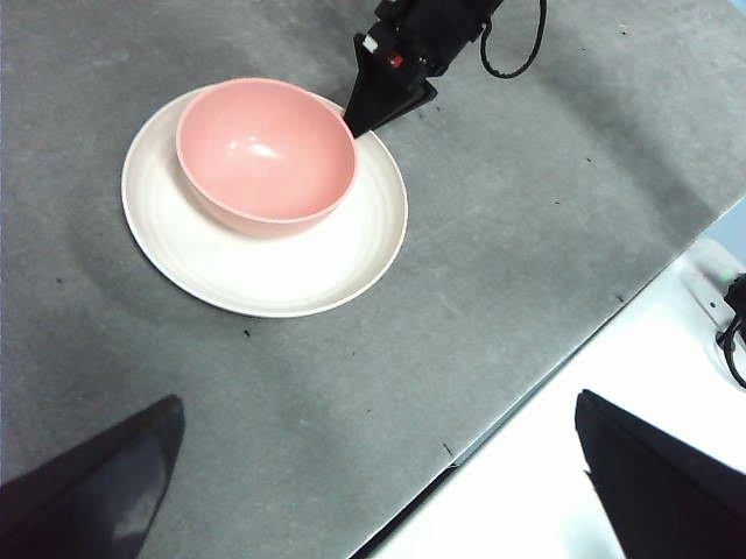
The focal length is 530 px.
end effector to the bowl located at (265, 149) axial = 33.2cm.
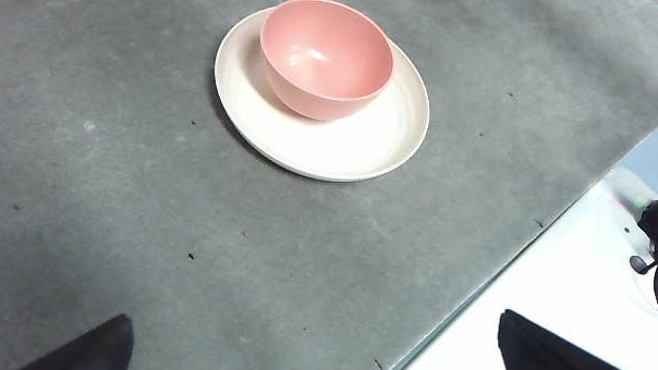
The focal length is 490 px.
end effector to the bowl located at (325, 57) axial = 40.0cm.
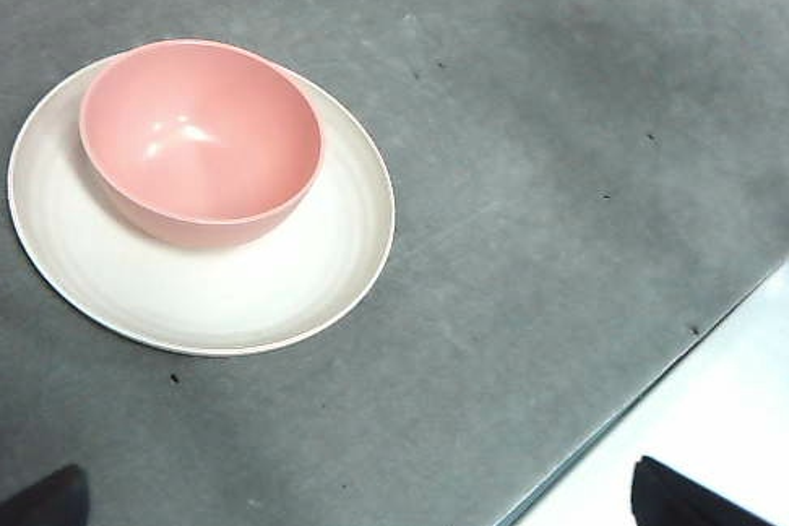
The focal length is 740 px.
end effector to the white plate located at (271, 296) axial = 26.8cm.
